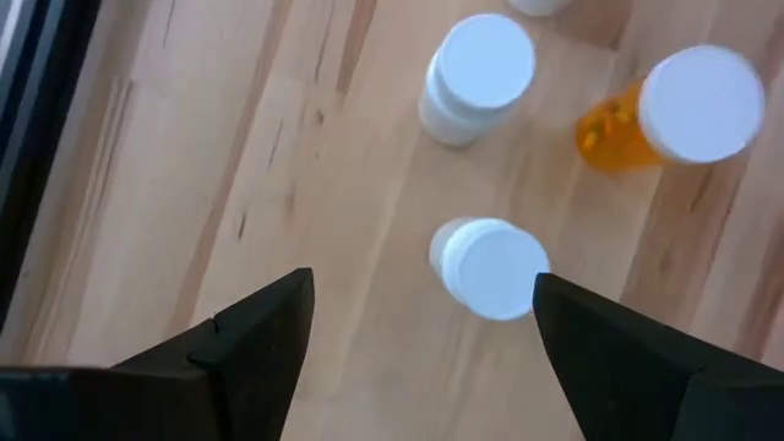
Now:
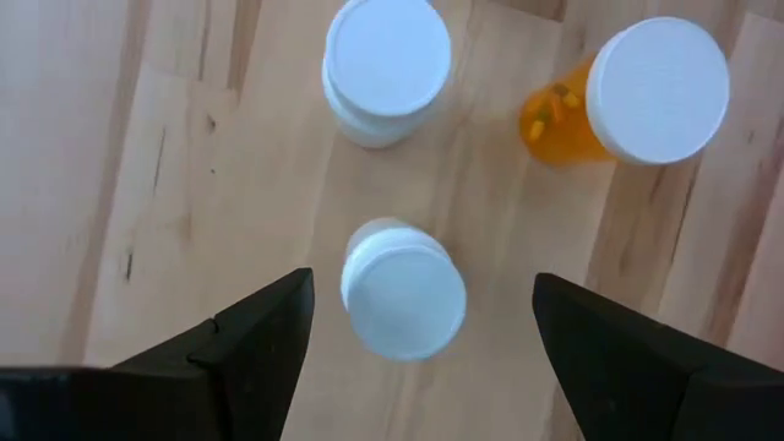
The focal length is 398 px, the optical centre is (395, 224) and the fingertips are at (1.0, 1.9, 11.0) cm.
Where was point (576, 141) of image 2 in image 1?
[625, 151]
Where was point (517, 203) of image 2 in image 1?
[569, 205]
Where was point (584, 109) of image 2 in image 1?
[636, 118]
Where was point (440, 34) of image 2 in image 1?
[525, 48]
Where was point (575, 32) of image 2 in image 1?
[628, 59]
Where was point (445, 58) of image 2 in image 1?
[527, 68]
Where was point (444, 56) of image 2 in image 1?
[526, 67]
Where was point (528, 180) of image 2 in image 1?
[580, 184]
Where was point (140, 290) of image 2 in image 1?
[248, 250]
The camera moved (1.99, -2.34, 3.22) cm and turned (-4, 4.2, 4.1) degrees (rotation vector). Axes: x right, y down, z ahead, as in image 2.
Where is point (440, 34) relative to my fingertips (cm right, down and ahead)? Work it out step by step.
Match in image 1: (525, 48)
Lens distortion: small
Corrected for the turn = (525, 48) rotated by (4, -4.2, -4.1) degrees = (483, 10)
Shift in x = 483 - 440 = 43 px
Pixels from centre = 483 - 395 = 88 px
Depth = (focal length · move right - pixels from centre · move ahead) / shift = (398 · 1.99 - 88 · 3.22) / 43 = (792.02 - 283.36) / 43 = 508.66 / 43 = 11.8 cm
Right of the camera = (x - centre x) · depth / focal length = (440 - 395) · 11.8 / 398 = 1.3 cm
Down from the camera = (y - centre y) · depth / focal length = (34 - 224) · 11.8 / 398 = -5.6 cm
From the fingertips = (right, down, depth) - fingertips = (1.3, -5.6, 11.8) - (1.0, 1.9, 11.0) = (0.3, -7.5, 0.8) cm
Would closing now pinch that exact spot? no
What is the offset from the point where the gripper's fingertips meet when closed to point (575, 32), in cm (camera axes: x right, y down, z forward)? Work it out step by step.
Match in image 1: (628, 59)
Lens distortion: small
Corrected for the turn = (628, 59) rotated by (4, -4.2, -4.1) degrees = (584, 17)
Shift in y = 17 - 32 = -15 px
Pixels from centre = 17 - 224 = -207 px
Depth = (focal length · move down - pixels from centre · move ahead) / shift = (398 · (-2.34) - (-207) · 3.22) / (-15) = (-931.32 - (-666.54)) / (-15) = -264.78 / (-15) = 17.7 cm
Right of the camera = (x - centre x) · depth / focal length = (575 - 395) · 17.7 / 398 = 8.0 cm
Down from the camera = (y - centre y) · depth / focal length = (32 - 224) · 17.7 / 398 = -8.5 cm
From the fingertips = (right, down, depth) - fingertips = (8.0, -8.5, 17.7) - (1.0, 1.9, 11.0) = (7.0, -10.4, 6.7) cm
Would closing now pinch that exact spot? no
